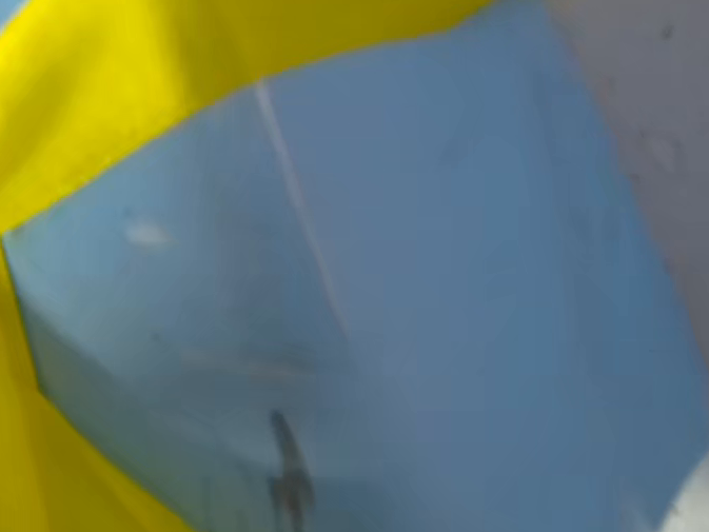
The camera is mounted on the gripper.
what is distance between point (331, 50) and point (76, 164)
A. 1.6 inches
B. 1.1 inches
B.

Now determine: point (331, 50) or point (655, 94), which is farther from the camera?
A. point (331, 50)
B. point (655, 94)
B.

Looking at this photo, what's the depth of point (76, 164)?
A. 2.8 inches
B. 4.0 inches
A.

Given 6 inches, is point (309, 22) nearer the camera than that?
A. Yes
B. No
A.

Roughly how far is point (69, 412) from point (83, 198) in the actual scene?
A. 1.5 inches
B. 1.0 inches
B.

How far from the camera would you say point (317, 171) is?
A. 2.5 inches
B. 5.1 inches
A.

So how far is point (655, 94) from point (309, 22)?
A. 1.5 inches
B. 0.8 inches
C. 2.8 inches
C.

